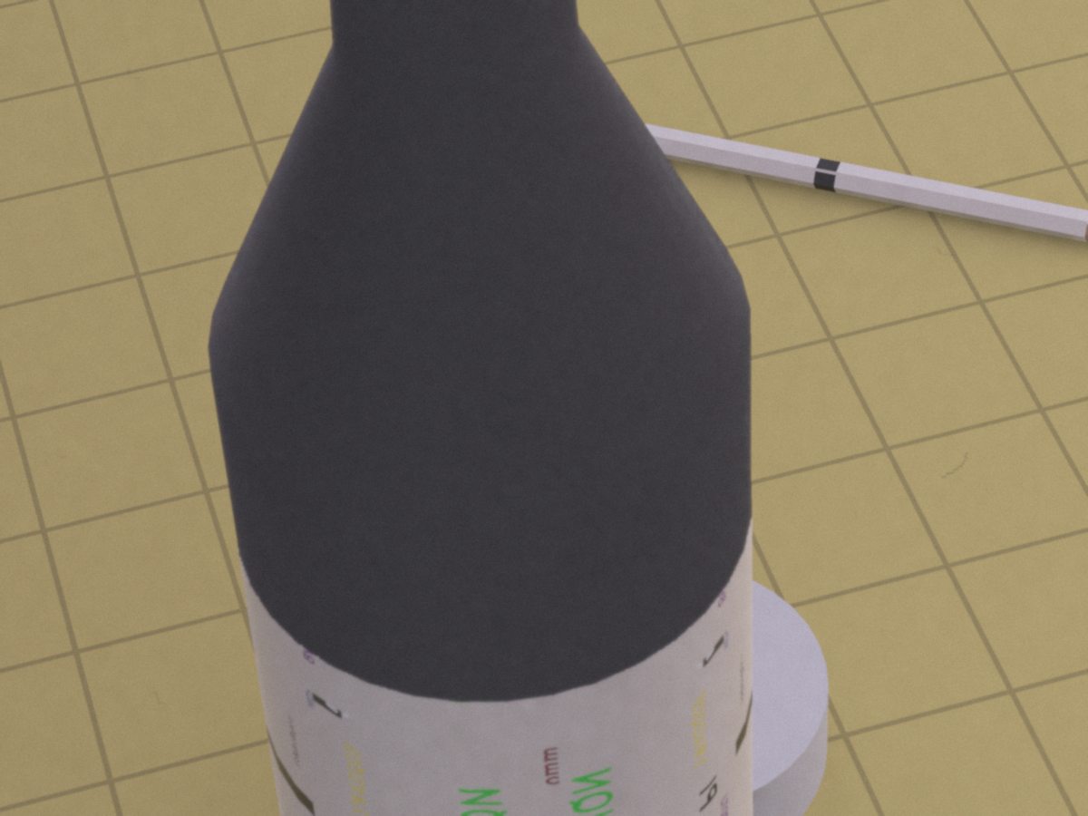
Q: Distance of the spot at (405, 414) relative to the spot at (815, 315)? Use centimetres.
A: 30.6
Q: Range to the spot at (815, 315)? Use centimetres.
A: 75.1
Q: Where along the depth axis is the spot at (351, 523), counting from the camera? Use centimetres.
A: 46.6
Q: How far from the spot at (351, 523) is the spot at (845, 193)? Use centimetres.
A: 33.0
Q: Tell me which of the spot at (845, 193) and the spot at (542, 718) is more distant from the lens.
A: spot at (845, 193)
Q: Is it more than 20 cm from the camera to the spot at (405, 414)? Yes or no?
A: yes
